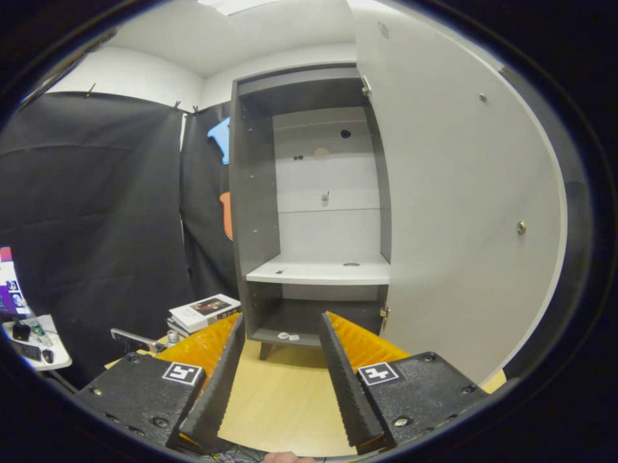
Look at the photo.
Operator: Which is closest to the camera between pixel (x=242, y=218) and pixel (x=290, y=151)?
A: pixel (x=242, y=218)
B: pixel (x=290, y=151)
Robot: A
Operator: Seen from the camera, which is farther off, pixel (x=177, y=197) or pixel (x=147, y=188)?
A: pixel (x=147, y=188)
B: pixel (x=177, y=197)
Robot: B
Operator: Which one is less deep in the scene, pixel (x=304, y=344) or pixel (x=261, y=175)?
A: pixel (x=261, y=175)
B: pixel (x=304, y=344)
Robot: B
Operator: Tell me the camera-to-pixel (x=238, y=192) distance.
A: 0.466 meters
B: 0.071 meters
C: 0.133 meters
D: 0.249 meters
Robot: A
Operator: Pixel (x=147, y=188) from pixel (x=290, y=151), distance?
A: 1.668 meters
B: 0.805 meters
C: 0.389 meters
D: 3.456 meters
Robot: B
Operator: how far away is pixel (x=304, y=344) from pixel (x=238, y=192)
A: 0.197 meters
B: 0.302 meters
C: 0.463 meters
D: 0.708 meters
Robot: C
